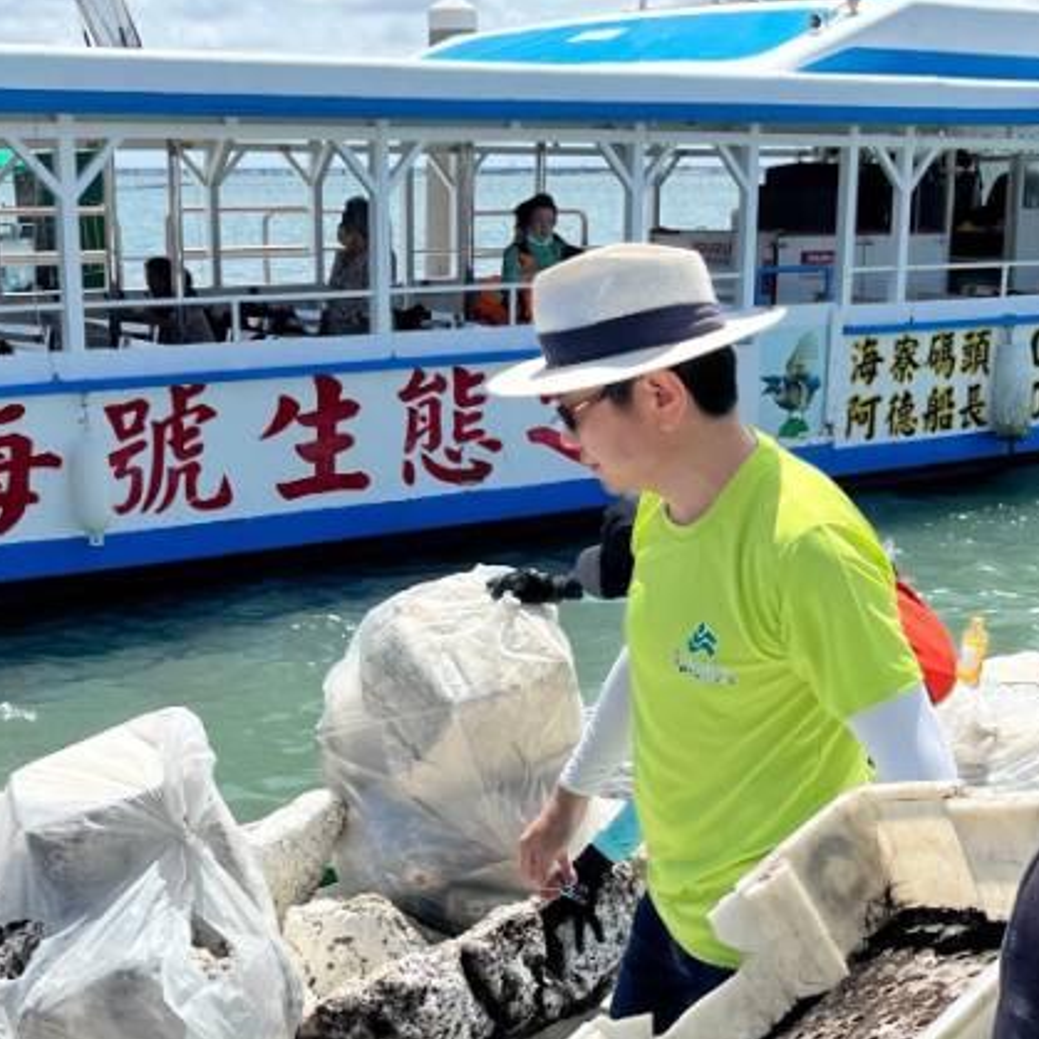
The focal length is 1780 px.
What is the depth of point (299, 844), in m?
4.023
